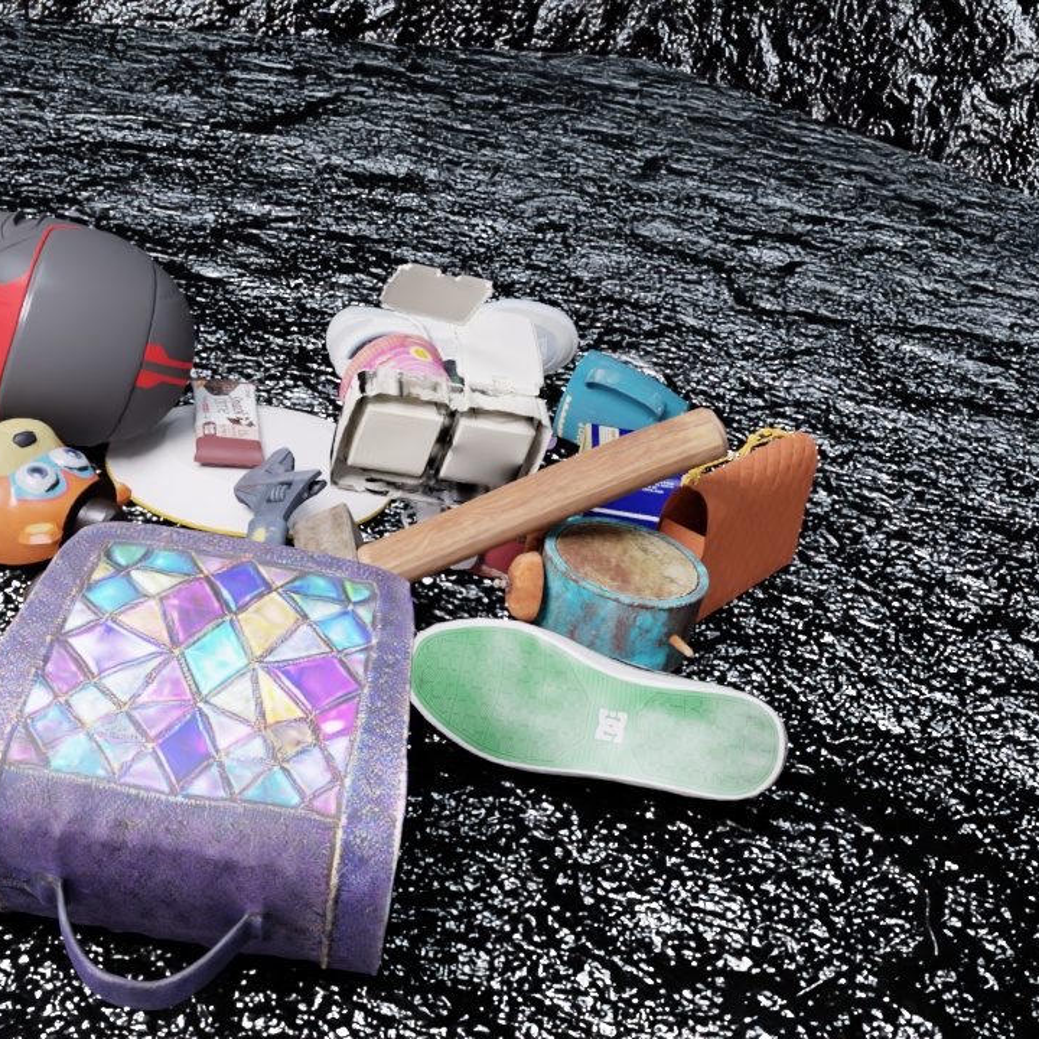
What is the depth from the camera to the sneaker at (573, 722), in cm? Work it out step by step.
Opposite edges: (411, 660), (777, 777)
Actual span parallel to the image plane ≈ 23.1 cm
Span in pixels = √((777 - 411)² + (777 - 660)²) = 384 px
Focal length ≈ 1320 px
Distance = focal length · actual span / span in pixels = 1320 · 23.1 / 384 = 79.4 cm
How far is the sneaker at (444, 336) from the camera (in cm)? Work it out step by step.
Opposite edges: (325, 336), (578, 338)
Actual span parallel to the image plane ≈ 23.9 cm
Span in pixels = √((578 - 325)² + (338 - 336)²) = 253 px
Distance = focal length · actual span / span in pixels = 1320 · 23.9 / 253 = 124.7 cm
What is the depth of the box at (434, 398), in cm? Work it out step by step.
Opposite edges: (327, 346), (571, 346)
Actual span parallel to the image plane ≈ 17.0 cm
Span in pixels = 571 - 327 = 244 px
Distance = focal length · actual span / span in pixels = 1320 · 17.0 / 244 = 92.0 cm
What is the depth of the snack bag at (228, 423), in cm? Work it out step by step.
Opposite edges: (226, 379), (226, 467)
Actual span parallel to the image plane ≈ 7.1 cm
Span in pixels = 467 - 379 = 88 px
Distance = focal length · actual span / span in pixels = 1320 · 7.1 / 88 = 106.5 cm
